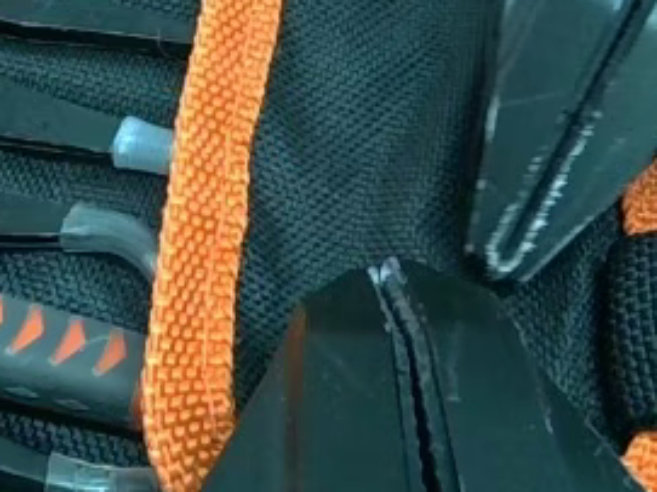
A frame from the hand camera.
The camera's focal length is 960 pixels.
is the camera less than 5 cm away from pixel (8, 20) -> no
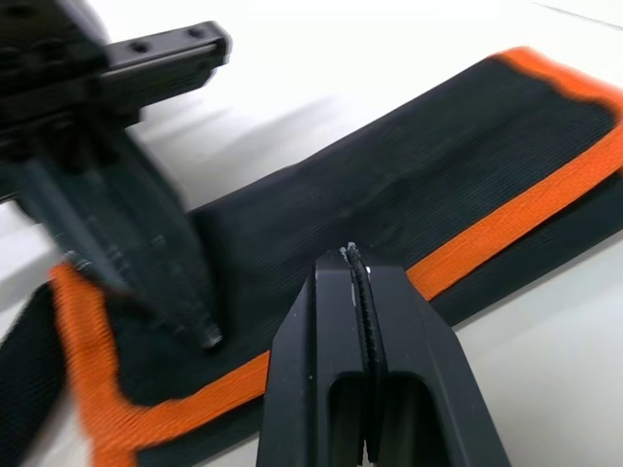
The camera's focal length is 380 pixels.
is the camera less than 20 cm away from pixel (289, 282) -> yes
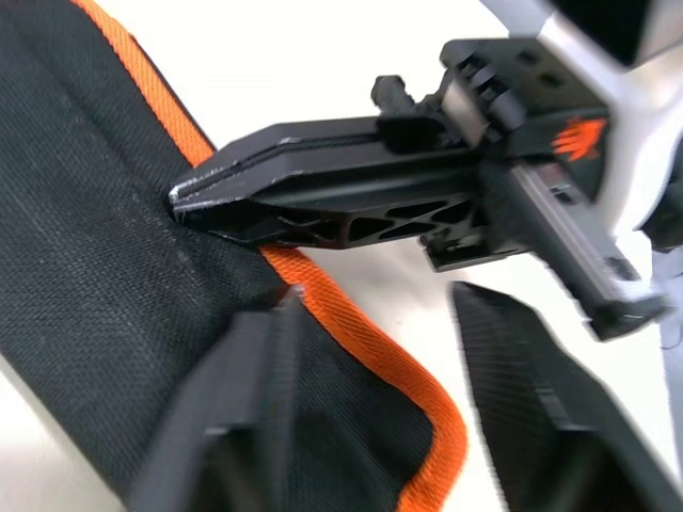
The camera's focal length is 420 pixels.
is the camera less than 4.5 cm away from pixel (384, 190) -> no
